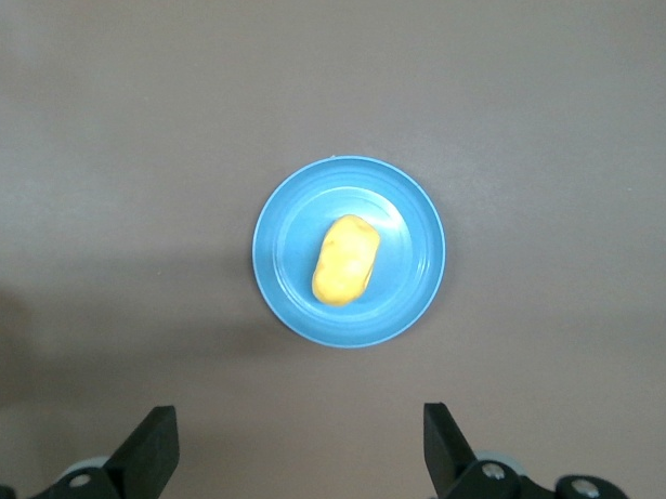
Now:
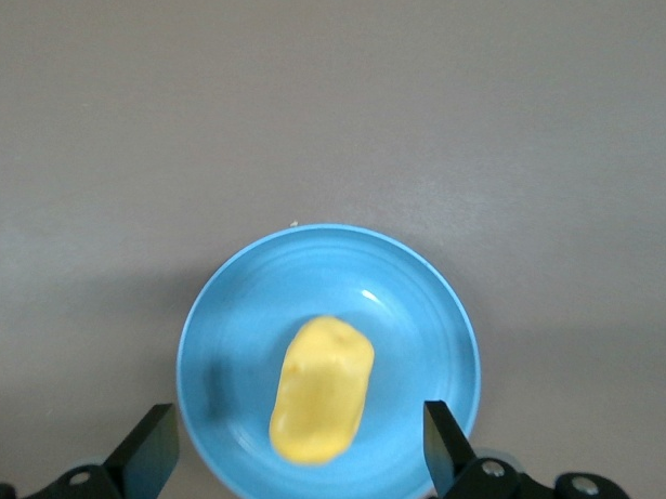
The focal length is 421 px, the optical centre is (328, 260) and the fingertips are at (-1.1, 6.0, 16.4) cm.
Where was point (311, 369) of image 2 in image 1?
[342, 243]
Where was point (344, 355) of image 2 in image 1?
[362, 236]
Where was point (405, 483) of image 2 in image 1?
[391, 328]
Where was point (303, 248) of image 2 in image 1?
[338, 172]
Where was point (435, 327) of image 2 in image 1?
[420, 229]
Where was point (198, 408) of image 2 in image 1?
[265, 272]
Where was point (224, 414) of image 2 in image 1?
[280, 278]
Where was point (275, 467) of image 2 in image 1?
[310, 313]
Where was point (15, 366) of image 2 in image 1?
[141, 240]
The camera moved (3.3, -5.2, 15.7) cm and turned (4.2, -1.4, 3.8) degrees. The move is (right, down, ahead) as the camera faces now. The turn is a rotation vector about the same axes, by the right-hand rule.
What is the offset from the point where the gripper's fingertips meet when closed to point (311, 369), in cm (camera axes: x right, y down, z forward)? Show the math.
Same point in image 1: (342, 243)
Lens distortion: small
Without the rotation = (342, 243) rotated by (-4.2, 1.4, -3.8) degrees = (352, 273)
Shift in y = 273 - 369 = -96 px
Pixels from centre = 273 - 260 = 13 px
Depth = (focal length * move down - pixels from centre * move ahead) / shift = (421 * (-5.2) - 13 * 15.7) / (-96) = (-2189.2 - 204.1) / (-96) = -2393.3 / (-96) = 24.9 cm
Right of the camera = (x - centre x) * depth / focal length = (311 - 328) * 24.9 / 421 = -1.0 cm
Down from the camera = (y - centre y) * depth / focal length = (369 - 260) * 24.9 / 421 = 6.4 cm
From the fingertips = (right, down, depth) - fingertips = (-1.0, 6.4, 24.9) - (-1.1, 6.0, 16.4) = (0.1, 0.4, 8.5) cm
Between the fingers? no
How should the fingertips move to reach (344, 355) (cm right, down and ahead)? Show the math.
Same point in image 1: (362, 236)
Lens distortion: small
Without the rotation = (362, 236) rotated by (-4.2, 1.4, -3.8) degrees = (372, 264)
Shift in y = 264 - 355 = -91 px
Pixels from centre = 264 - 260 = 4 px
Depth = (focal length * move down - pixels from centre * move ahead) / shift = (421 * (-5.2) - 4 * 15.7) / (-91) = (-2189.2 - 62.8) / (-91) = -2252 / (-91) = 24.7 cm
Right of the camera = (x - centre x) * depth / focal length = (344 - 328) * 24.7 / 421 = 0.9 cm
Down from the camera = (y - centre y) * depth / focal length = (355 - 260) * 24.7 / 421 = 5.6 cm
From the fingertips = (right, down, depth) - fingertips = (0.9, 5.6, 24.7) - (-1.1, 6.0, 16.4) = (2.0, -0.4, 8.3) cm
Between the fingers? no
